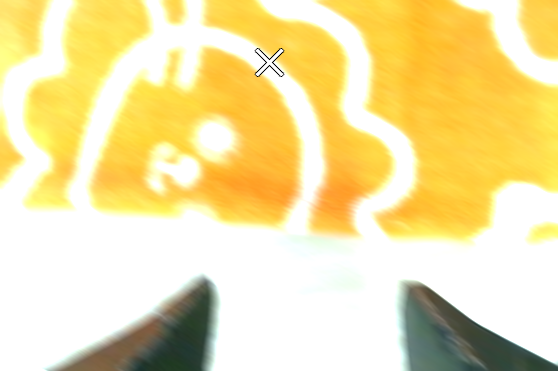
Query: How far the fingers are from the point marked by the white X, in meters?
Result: 0.088 m
